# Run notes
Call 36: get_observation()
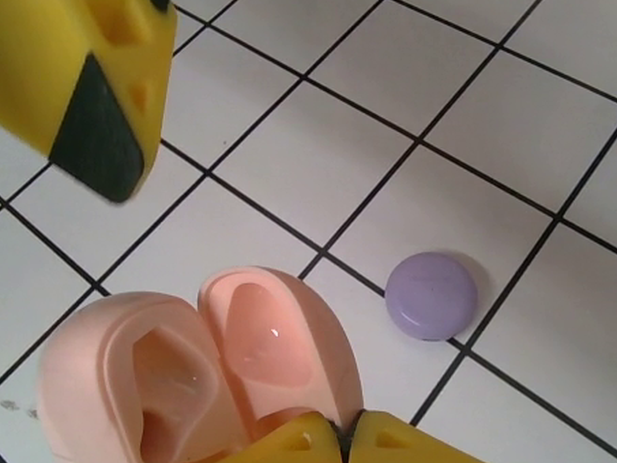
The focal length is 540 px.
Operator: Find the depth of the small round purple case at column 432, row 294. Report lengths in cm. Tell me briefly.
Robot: It's roughly 28.1 cm from the lens.
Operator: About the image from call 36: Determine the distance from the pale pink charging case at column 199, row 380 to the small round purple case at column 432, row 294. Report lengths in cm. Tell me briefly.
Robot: Approximately 21.1 cm.
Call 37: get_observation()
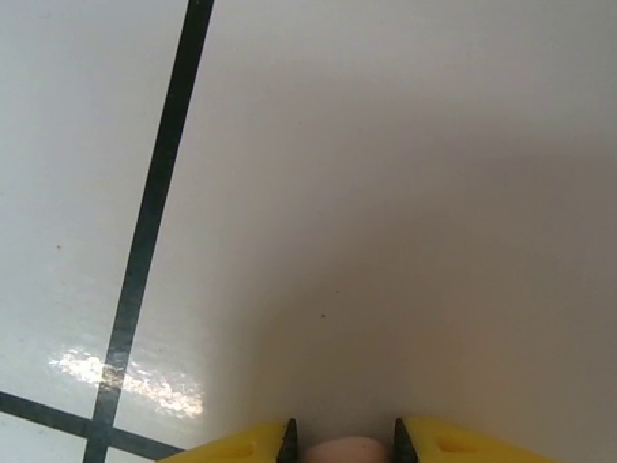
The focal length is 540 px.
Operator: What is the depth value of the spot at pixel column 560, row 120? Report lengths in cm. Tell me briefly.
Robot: I'd say 8.1 cm.
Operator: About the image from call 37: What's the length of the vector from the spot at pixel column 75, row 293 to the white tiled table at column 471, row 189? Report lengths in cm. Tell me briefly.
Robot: About 6.9 cm apart.
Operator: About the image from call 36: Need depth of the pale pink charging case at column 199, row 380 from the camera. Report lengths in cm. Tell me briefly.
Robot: I'd say 8.7 cm.
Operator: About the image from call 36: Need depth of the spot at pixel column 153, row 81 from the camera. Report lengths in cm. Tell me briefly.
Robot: 10.3 cm.
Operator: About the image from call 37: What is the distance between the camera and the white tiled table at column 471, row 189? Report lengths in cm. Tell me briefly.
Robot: It's about 8.4 cm away.
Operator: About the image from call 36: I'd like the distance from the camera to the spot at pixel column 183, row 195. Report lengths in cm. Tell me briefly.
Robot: Roughly 35.8 cm.
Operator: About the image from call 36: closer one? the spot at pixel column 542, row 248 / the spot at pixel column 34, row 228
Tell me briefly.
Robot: The spot at pixel column 542, row 248, by the look of it.
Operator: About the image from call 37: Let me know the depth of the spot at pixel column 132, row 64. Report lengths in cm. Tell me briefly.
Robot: Close to 8.7 cm.
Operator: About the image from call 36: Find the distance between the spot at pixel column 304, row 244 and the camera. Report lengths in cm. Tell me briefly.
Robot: About 32.8 cm.
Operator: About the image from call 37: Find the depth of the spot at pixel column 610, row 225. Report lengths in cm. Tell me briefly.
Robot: Estimated at 8.2 cm.
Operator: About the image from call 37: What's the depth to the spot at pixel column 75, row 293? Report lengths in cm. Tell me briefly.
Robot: Somewhere near 9.4 cm.
